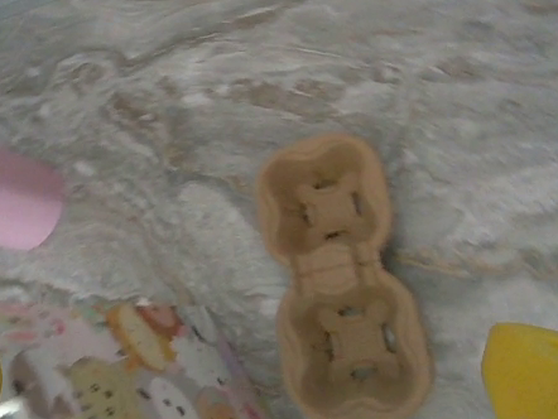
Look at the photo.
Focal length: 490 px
Q: Which side would I find the cardboard cup carrier at (342, 284) on relative to my fingers, left or right?
A: Right
Q: Checking: how far is the cardboard cup carrier at (342, 284) from my camera right now?
A: 36.6 centimeters
